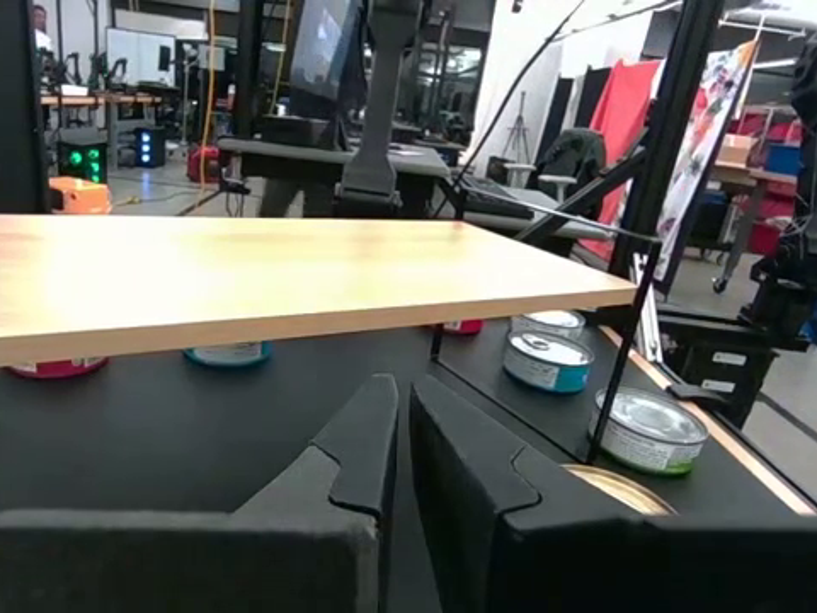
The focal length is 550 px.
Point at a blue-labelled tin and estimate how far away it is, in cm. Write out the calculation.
Position in the image: (545, 360)
Edges: (506, 347), (587, 374)
Apparent size = √((587 − 506)² + (374 − 347)²) = 85 px
Real size ≈ 8.2 cm
Depth = focal length × real size ÷ apparent size = 550 × 8.2 ÷ 85 = 53.1 cm
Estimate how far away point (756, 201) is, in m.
3.98
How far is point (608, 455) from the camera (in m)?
0.45
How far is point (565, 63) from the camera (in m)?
4.53
